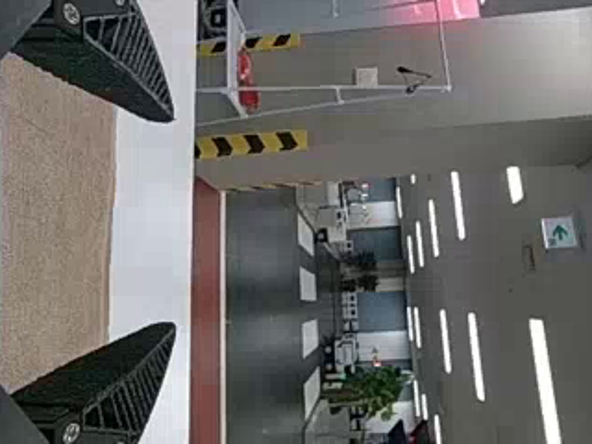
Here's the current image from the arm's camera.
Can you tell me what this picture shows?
A sideways view from a gripper with two black ribbed fingers over a tan and white surface, with a large indoor space with ceiling lights, plants and striped pillars beyond.
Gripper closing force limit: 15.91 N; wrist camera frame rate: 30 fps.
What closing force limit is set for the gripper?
15.91 N
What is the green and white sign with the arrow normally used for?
It points people towards an exit.
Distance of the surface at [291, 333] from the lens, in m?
5.63 meters.
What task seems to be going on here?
Unclear; the open gripper holds nothing
